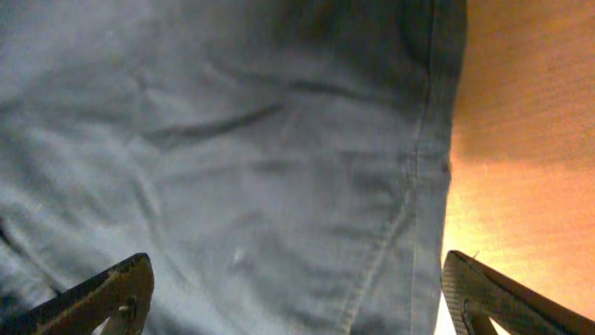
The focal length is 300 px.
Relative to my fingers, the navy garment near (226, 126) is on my left.
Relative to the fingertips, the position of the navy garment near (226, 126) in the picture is higher.
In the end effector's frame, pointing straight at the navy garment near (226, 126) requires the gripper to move up.
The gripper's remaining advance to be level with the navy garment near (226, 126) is 0.07 meters.
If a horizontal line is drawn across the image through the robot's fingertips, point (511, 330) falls below it.
